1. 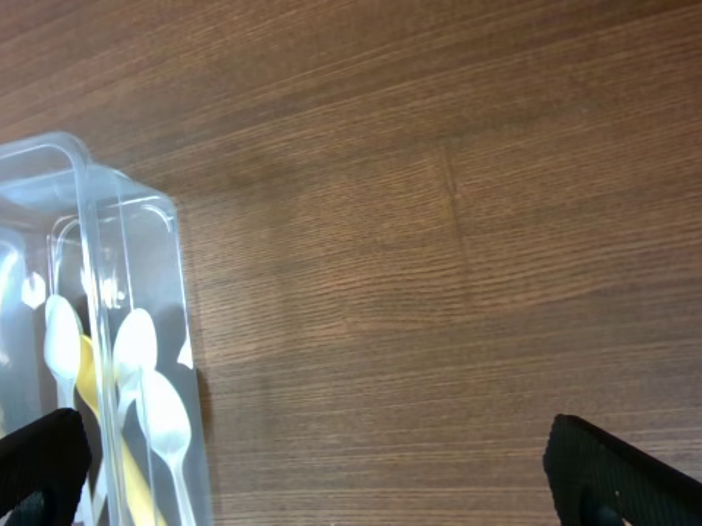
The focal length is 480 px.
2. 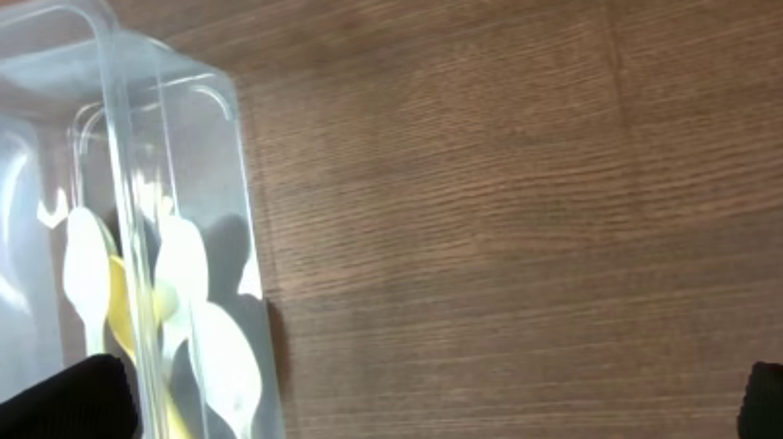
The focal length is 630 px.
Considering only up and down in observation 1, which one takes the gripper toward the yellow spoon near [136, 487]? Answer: down
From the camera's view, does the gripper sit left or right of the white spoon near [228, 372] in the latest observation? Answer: right
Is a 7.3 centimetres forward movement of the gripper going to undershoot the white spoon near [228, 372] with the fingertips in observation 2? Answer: yes
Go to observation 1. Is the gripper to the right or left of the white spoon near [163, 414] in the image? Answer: right
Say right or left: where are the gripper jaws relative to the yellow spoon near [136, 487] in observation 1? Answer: right
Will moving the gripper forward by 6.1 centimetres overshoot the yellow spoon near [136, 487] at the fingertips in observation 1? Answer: no
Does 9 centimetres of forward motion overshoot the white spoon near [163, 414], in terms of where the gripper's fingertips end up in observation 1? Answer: no
